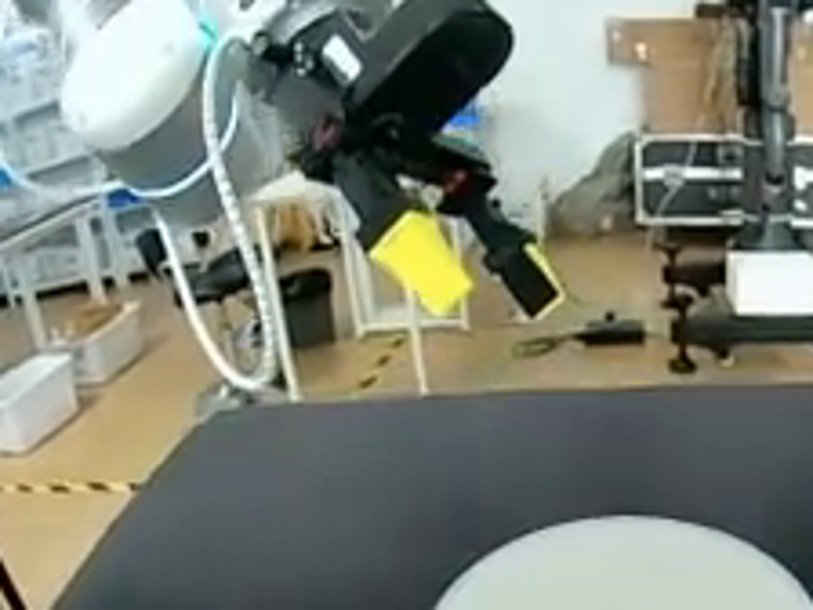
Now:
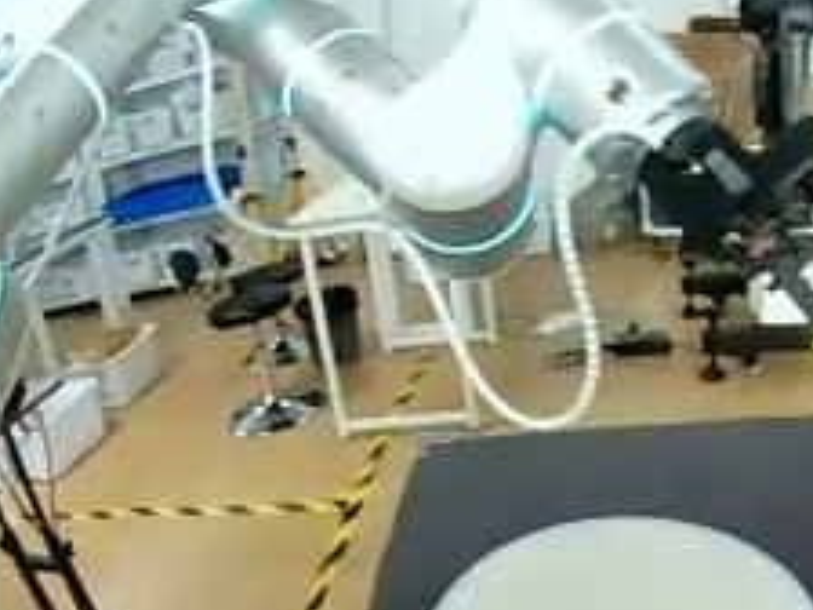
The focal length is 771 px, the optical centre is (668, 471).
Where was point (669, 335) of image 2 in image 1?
[644, 325]
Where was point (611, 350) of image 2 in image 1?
[581, 339]
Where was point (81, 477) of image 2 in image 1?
[49, 451]
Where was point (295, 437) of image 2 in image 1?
hidden
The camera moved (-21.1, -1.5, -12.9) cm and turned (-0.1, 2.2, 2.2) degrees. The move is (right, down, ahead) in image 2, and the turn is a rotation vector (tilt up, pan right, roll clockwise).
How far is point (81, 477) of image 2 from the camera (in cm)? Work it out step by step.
Match in image 1: (49, 451)
Lens distortion: too large to triangulate
Depth by eye ≈ 212.5 cm
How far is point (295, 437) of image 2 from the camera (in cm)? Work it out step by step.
Match in image 1: hidden, so can't triangulate
Depth by eye ≈ 231.4 cm
